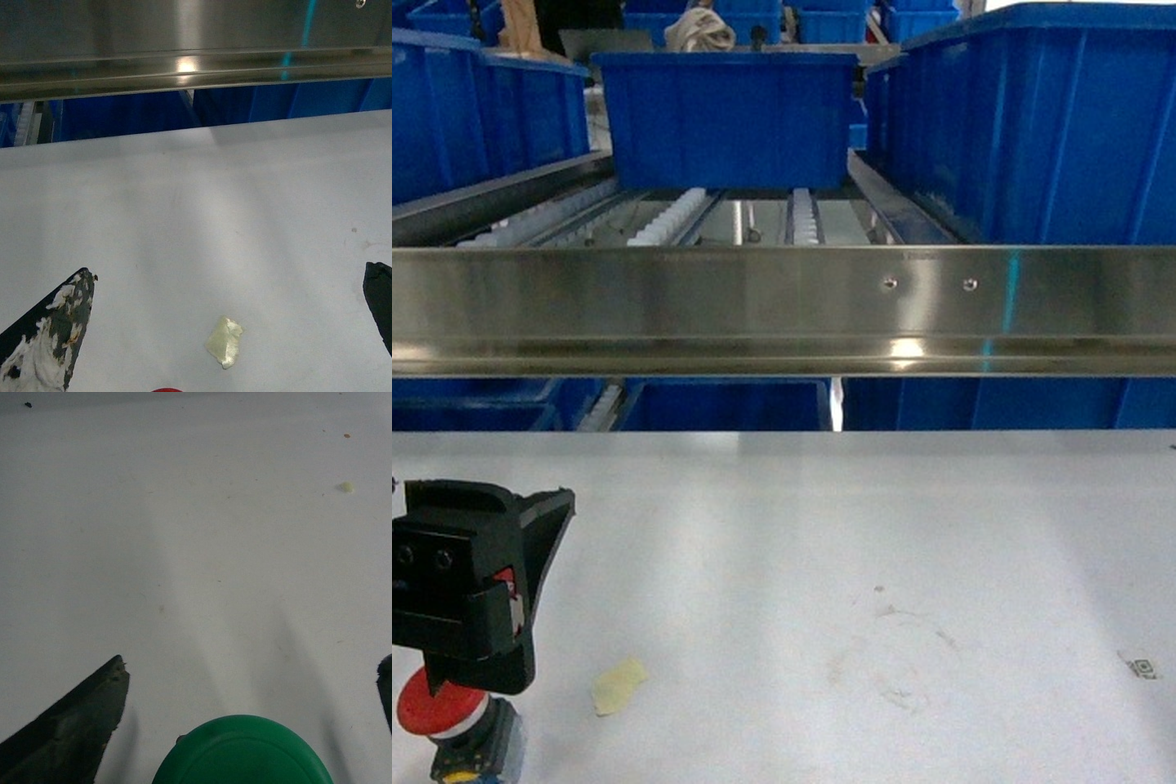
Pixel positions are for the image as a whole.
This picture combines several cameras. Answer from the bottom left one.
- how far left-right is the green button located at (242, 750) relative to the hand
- 4 millimetres left.
